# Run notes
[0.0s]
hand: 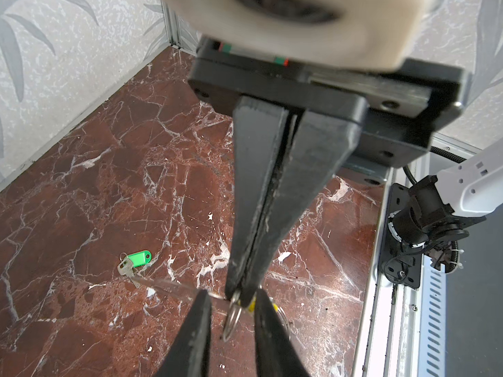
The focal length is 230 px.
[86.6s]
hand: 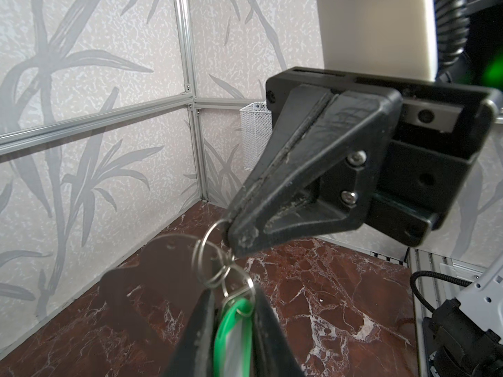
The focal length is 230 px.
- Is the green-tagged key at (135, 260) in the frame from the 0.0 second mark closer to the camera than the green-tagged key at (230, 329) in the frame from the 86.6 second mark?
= nope
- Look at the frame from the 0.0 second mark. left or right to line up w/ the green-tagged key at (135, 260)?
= left
